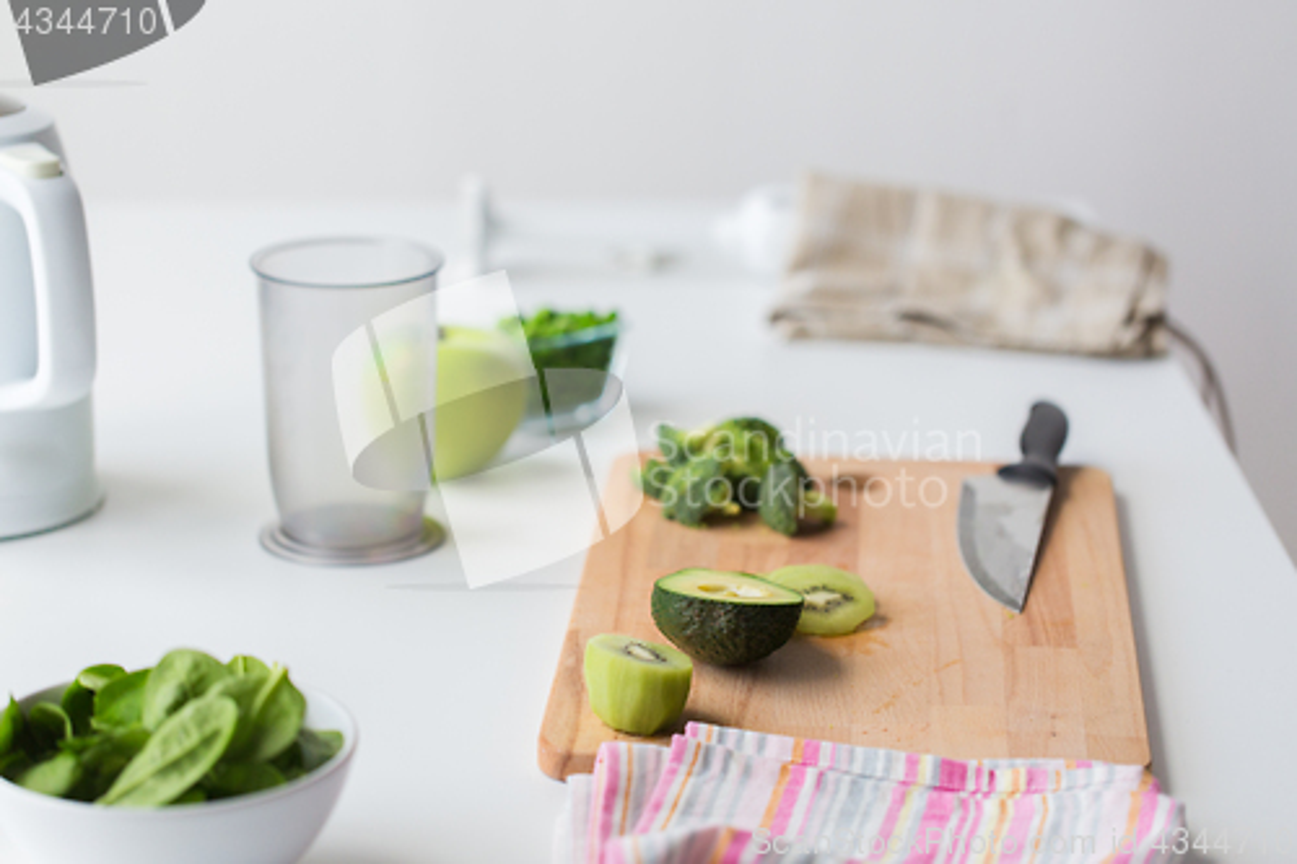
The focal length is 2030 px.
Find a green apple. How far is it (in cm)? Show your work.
Pixel: (475, 398)
Edge pixels: (460, 476), (488, 330)
Apparent span = √((488 - 460)² + (476 - 330)²) = 149 px
Actual span ≈ 8.8 cm
Distance = focal length × actual span / apparent span = 2030 × 8.8 / 149 = 119.9 cm
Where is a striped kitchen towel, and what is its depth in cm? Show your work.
Pixel: (854, 808)
Edge pixels: (569, 797), (1181, 813)
Apparent span = √((1181 - 569)² + (813 - 797)²) = 612 px
Actual span ≈ 26.9 cm
Distance = focal length × actual span / apparent span = 2030 × 26.9 / 612 = 89.2 cm
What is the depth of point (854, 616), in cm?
105.1
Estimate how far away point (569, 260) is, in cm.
174.6
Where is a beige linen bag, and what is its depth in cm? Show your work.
Pixel: (966, 273)
Edge pixels: (795, 252), (1163, 299)
Apparent span = √((1163 - 795)² + (299 - 252)²) = 371 px
Actual span ≈ 29.3 cm
Distance = focal length × actual span / apparent span = 2030 × 29.3 / 371 = 160.3 cm
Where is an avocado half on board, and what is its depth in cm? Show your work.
Pixel: (725, 616)
Edge pixels: (654, 608), (795, 624)
Apparent span = √((795 - 654)² + (624 - 608)²) = 142 px
Actual span ≈ 6.8 cm
Distance = focal length × actual span / apparent span = 2030 × 6.8 / 142 = 97.2 cm
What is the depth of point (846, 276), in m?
1.61
